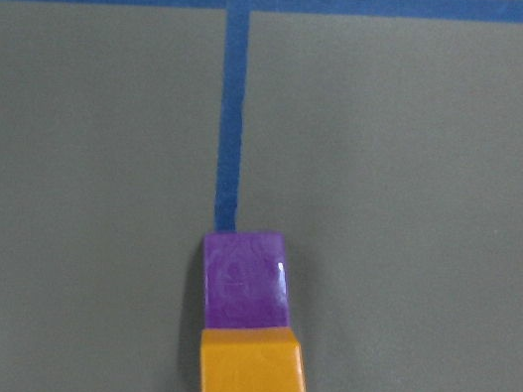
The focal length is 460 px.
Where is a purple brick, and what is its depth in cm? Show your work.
Pixel: (246, 286)
Opposite edges: (204, 281), (285, 279)
Apparent span = sqrt((285 - 204)^2 + (281 - 279)^2) = 81 px
Physical span ≈ 3.1 cm
Depth = focal length * physical span / apparent span = 460 * 3.1 / 81 = 17.6 cm
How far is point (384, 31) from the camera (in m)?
0.194
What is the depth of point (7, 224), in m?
0.202
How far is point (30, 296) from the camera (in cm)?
20.3
